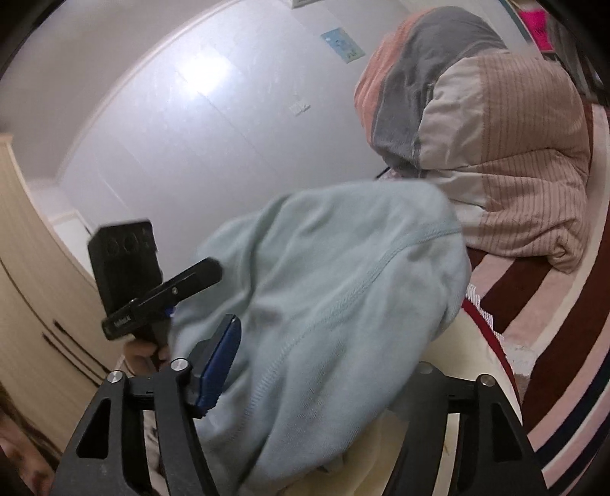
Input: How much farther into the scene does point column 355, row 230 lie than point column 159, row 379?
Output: around 54 millimetres
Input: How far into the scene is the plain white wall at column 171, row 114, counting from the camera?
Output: around 1500 millimetres
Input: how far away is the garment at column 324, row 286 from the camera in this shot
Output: around 108 millimetres
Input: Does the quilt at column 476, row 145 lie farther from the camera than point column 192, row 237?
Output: no
